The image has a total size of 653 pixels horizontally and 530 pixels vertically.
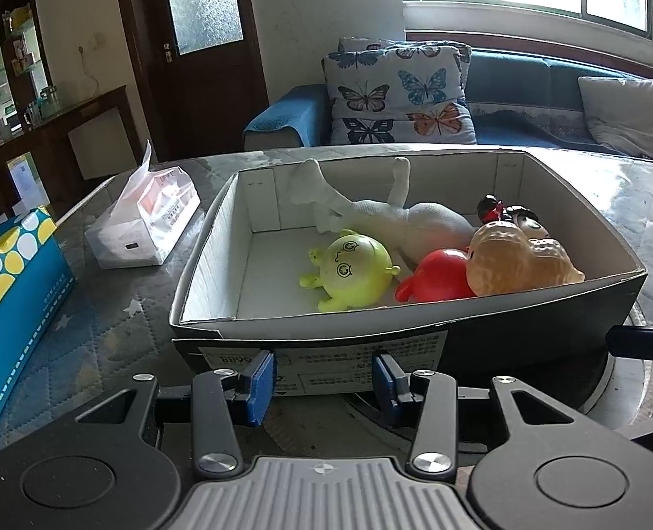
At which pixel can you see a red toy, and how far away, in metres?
(441,274), 0.217 metres

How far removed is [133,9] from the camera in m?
1.621

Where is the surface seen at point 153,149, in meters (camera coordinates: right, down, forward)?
(-1.156, -0.779, 2.185)

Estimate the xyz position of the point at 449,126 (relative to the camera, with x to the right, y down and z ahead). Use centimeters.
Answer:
(50.3, -56.7, 136.8)

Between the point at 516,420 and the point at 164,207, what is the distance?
0.374 metres

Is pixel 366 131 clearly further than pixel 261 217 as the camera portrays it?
Yes

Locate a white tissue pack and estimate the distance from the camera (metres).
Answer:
(145, 227), 0.317 metres

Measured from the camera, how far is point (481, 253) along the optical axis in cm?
18.4

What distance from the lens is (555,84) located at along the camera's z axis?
1.418m

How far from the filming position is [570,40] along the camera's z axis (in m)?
1.714

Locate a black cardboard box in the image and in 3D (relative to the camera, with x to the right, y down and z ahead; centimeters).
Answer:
[520,347], at (11.0, 4.6, 18.4)

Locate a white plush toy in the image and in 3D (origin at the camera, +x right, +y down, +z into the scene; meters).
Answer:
[421, 217], at (0.070, -0.035, 0.265)

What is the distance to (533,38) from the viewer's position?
1786mm

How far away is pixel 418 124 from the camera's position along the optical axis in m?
1.394

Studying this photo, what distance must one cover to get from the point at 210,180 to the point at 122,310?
0.887 feet

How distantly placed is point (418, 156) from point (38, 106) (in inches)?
107.89

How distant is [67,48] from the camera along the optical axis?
1.738 meters

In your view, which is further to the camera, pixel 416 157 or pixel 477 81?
pixel 477 81

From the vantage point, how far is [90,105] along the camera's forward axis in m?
1.692

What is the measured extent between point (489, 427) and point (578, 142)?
6.033ft

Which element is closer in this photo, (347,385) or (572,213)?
(347,385)

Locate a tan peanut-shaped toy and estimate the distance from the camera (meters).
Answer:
(516,262), 0.175 meters

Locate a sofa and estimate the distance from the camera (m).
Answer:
[545,84], 1.433 m
